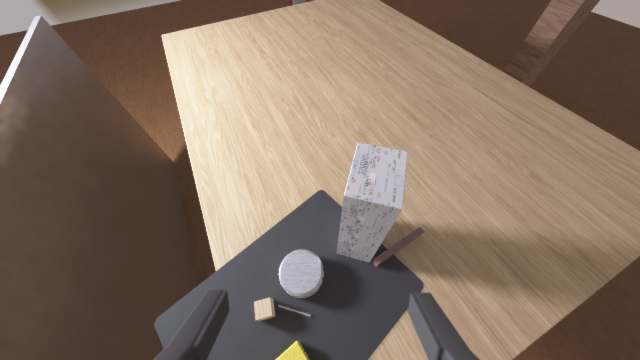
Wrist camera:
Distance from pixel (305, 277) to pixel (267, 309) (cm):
8.4 centimetres
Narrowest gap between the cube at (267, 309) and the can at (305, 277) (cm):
2.7 centimetres
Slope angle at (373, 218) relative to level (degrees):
90 deg
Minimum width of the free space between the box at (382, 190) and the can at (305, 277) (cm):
4.0 centimetres
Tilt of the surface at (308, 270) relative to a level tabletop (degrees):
0 deg
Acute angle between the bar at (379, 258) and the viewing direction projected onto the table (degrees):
60 deg
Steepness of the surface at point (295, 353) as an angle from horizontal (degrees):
1 deg
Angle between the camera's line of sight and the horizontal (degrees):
56 deg
